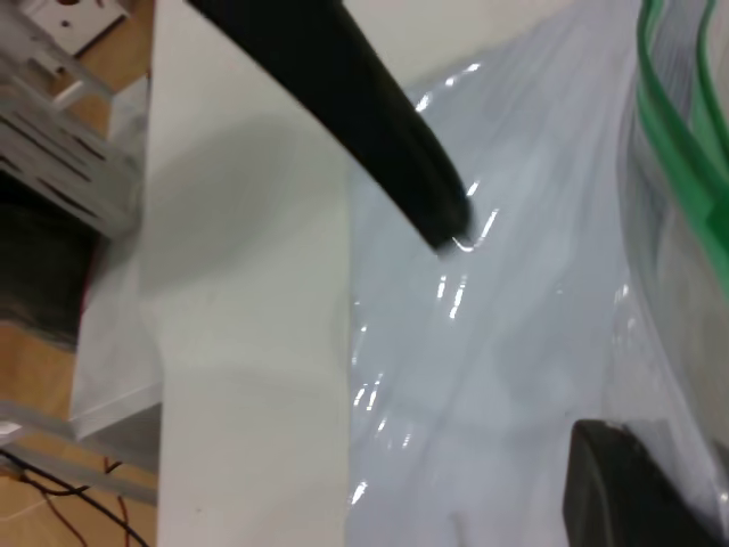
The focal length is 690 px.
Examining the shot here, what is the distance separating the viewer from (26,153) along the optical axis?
1.063 m

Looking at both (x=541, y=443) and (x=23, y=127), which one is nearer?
(x=541, y=443)

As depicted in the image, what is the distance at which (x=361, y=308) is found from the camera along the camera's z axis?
1.052 ft

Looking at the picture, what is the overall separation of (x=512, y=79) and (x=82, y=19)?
3.003 metres

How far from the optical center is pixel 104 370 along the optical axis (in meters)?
1.011

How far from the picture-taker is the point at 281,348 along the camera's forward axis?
34.0 centimetres

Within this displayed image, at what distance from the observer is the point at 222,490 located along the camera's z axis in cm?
32.2

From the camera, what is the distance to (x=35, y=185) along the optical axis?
3.534ft

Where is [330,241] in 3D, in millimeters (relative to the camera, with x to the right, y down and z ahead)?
(-14, -19, 353)

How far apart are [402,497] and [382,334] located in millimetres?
71

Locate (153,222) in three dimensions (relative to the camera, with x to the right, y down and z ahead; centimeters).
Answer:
(-13.5, -3.7, 45.7)

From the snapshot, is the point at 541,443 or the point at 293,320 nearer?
the point at 541,443

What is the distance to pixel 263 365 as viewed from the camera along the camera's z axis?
1.123 ft

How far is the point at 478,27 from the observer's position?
35.8 centimetres

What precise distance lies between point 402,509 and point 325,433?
0.052 meters

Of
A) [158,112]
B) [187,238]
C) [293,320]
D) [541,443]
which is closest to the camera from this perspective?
[541,443]

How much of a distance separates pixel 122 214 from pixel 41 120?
0.199 m

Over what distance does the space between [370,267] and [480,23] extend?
0.142 meters

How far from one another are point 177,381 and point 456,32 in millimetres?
238

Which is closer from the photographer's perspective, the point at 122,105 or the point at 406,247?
the point at 406,247

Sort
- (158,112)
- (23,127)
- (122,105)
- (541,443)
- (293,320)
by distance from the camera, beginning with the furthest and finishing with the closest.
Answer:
(122,105) > (23,127) > (158,112) > (293,320) > (541,443)

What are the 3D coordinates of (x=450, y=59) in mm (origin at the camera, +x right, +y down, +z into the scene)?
(48, -113, 360)

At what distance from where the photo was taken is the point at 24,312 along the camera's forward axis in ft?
3.624
